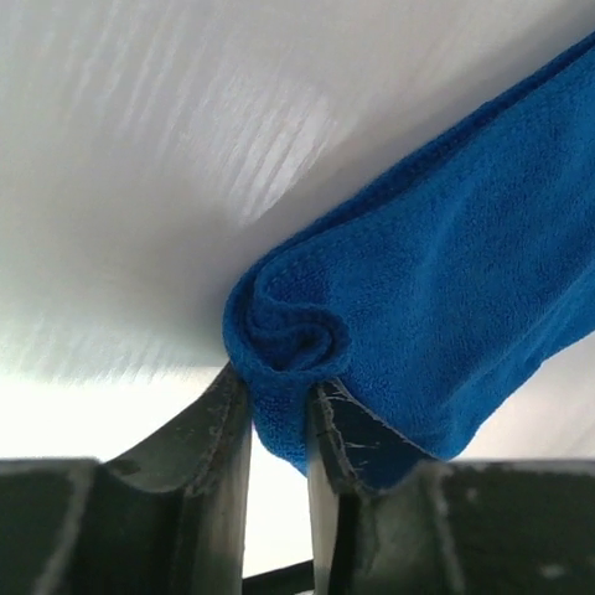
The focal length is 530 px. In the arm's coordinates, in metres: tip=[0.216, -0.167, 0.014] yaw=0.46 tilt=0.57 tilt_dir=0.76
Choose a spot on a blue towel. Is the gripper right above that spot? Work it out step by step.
Blue towel: pixel (523, 236)
Where the gripper would land: (264, 347)
Error right in the picture ≈ 0.088 m
Error up in the picture ≈ 0.016 m
Picture right, in the arm's axes = (cos(yaw), sin(yaw)) = (cos(0.46), sin(0.46)) = (0.896, 0.444)
Picture up, in the arm's axes = (-sin(yaw), cos(yaw)) = (-0.444, 0.896)
Move = error right × picture right + error up × picture up = 0.088 × (0.896, 0.444) + 0.016 × (-0.444, 0.896) = (0.072, 0.053) m
Goal = tip + move = (0.216, -0.167) + (0.072, 0.053) = (0.288, -0.114) m
Distance to move = √(0.072² + 0.053²) = 0.089 m
Lined up (within 0.02 m)? 0.089 ≥ 0.02, so no
